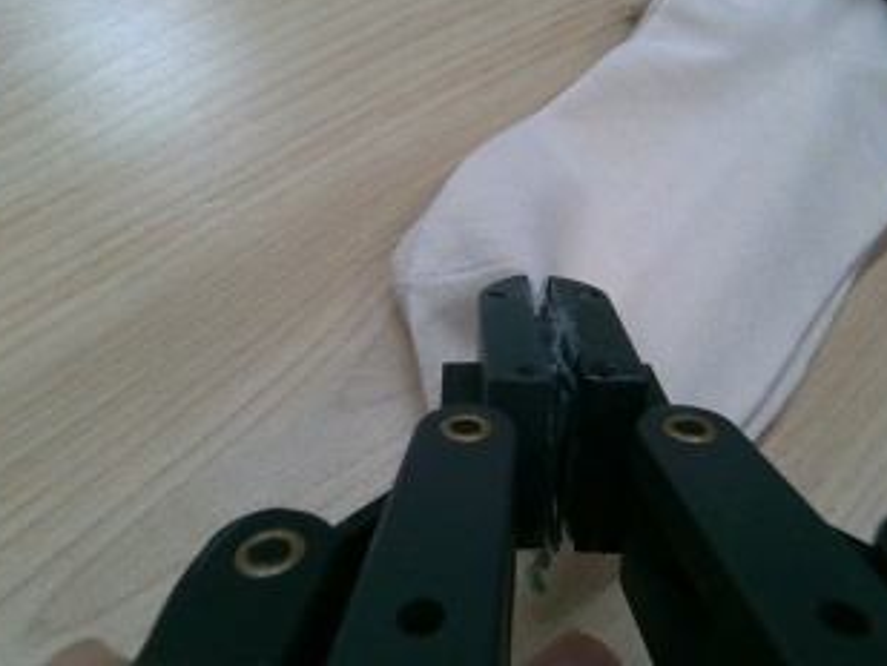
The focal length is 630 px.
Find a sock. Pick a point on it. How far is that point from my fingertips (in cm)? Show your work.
Where the fingertips would meet: at (529, 363), depth ≈ 11.4 cm
Sock: at (730, 162), depth ≈ 15.6 cm
Ahead = object depth − fingertip depth = 15.6 − 11.4 = 4.2 cm
Right of the fingertips ≈ 5.4 cm
Down from the fingertips ≈ -4.8 cm
Distance = √(ahead² + right² + down²) = √(4.2² + 5.4² + (-4.8)²) = 8.4 cm
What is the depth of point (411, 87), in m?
0.165
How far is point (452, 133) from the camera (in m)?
0.158
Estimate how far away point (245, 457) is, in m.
0.114
